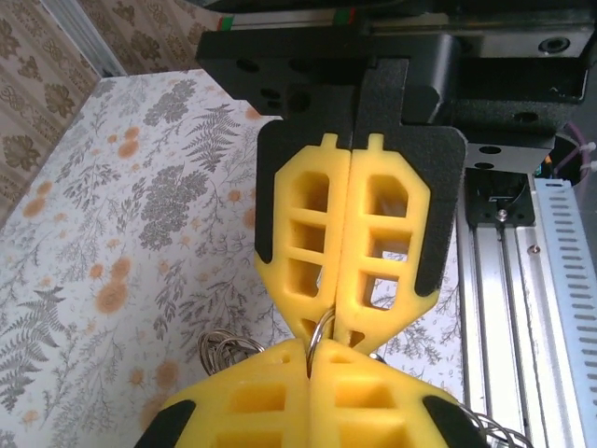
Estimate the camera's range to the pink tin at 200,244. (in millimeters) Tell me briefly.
I can't see the pink tin here.

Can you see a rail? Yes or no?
Yes.

